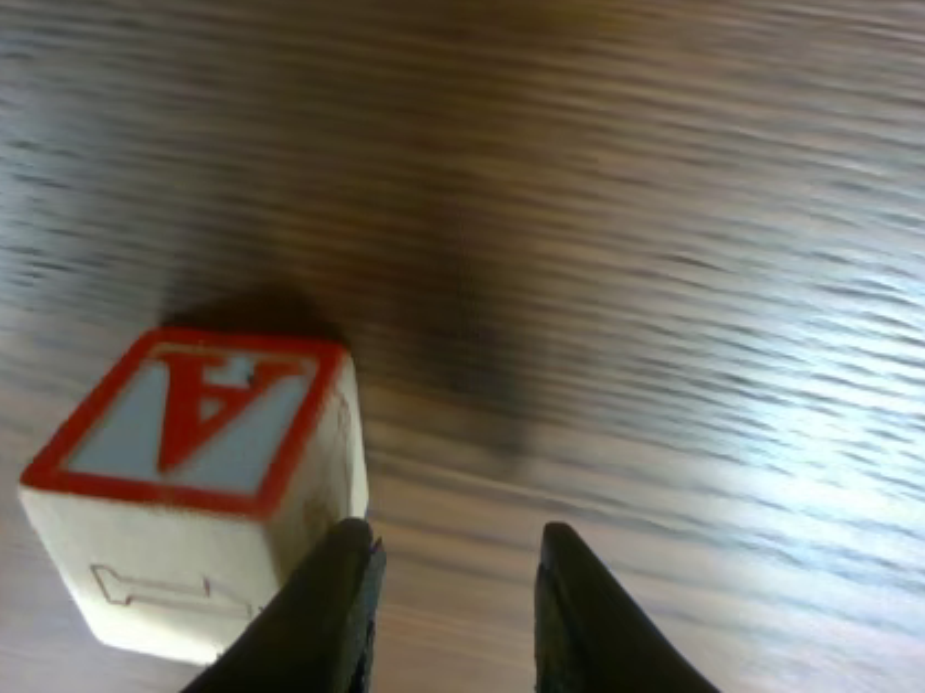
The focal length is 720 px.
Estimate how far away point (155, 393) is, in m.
0.09
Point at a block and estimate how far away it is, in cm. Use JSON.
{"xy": [195, 475], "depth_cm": 7.6}
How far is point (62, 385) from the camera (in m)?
0.11
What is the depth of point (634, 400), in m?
0.09
